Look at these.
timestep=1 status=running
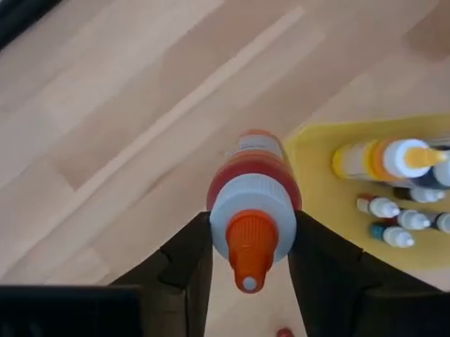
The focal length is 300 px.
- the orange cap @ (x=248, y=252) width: 1.3 cm
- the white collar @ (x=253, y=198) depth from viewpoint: 9.7 cm
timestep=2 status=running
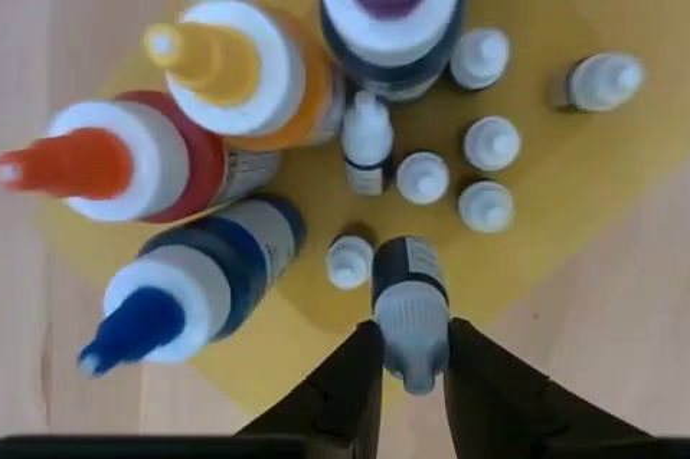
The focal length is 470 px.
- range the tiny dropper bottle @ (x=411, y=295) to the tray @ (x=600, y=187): 13.0 cm
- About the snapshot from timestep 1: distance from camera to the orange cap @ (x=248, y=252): 8.4 cm
